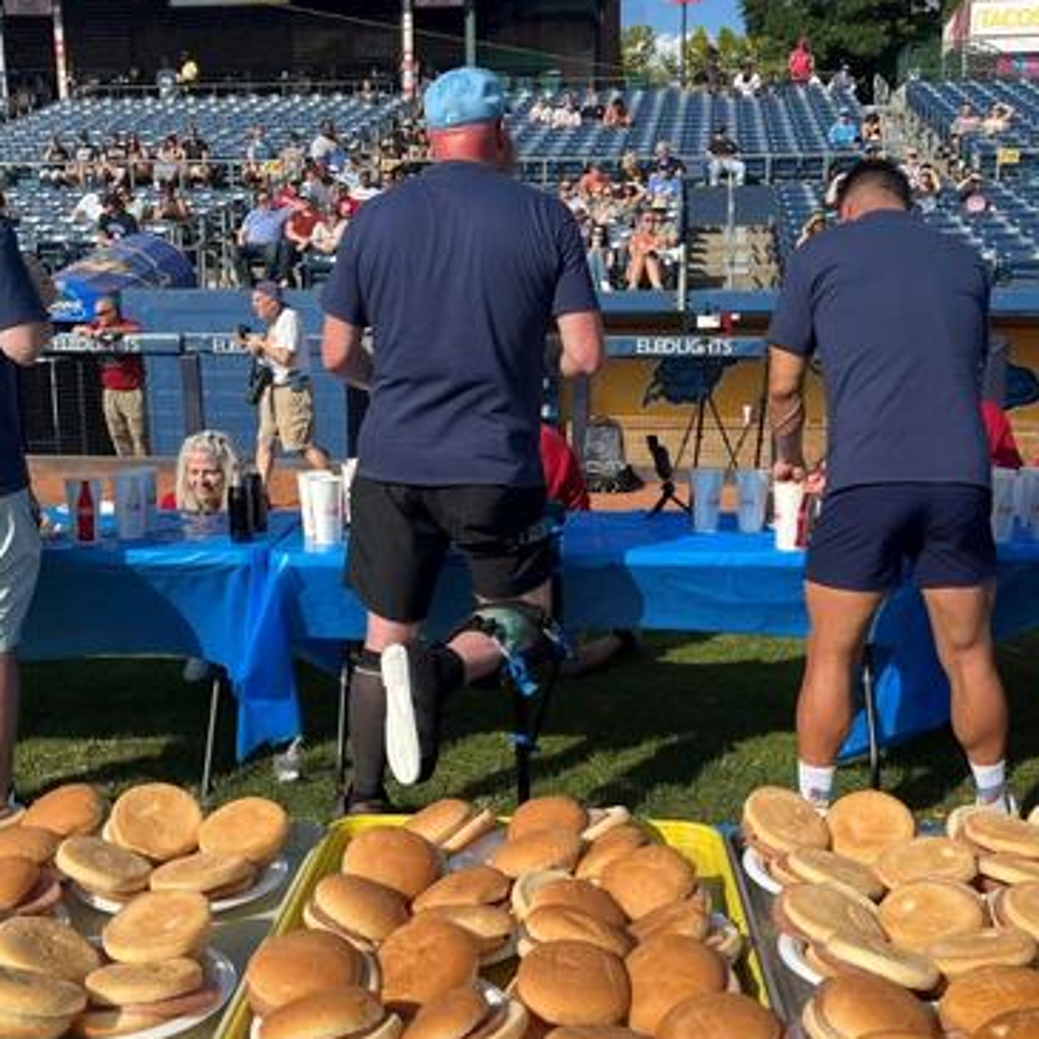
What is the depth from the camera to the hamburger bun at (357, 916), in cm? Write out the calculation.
Opposite edges: (312, 891), (405, 923)
True size across the view ≈ 12.3 cm
Apparent size = √((405 − 312)² + (923 − 891)²) = 98 px
Focal length ≈ 1400 px
Distance from the camera = focal length × true size ÷ apparent size = 1400 × 12.3 ÷ 98 = 175.7 cm
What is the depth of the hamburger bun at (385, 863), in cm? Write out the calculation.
Opposite edges: (348, 840), (438, 877)
True size across the view ≈ 13.3 cm
Apparent size = √((438 − 348)² + (877 − 840)²) = 97 px
Distance from the camera = focal length × true size ÷ apparent size = 1400 × 13.3 ÷ 97 = 192.0 cm
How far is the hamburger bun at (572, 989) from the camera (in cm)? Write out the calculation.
Opposite edges: (514, 984), (630, 984)
True size across the view ≈ 12.9 cm
Apparent size = 630 − 514 = 116 px
Distance from the camera = focal length × true size ÷ apparent size = 1400 × 12.9 ÷ 116 = 155.7 cm
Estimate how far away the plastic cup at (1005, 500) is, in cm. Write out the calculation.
Opposite edges: (1007, 468), (1001, 543)
True size across the view ≈ 23.1 cm
Apparent size = √((1007 − 1001)² + (543 − 468)²) = 75 px
Distance from the camera = focal length × true size ÷ apparent size = 1400 × 23.1 ÷ 75 = 431.2 cm
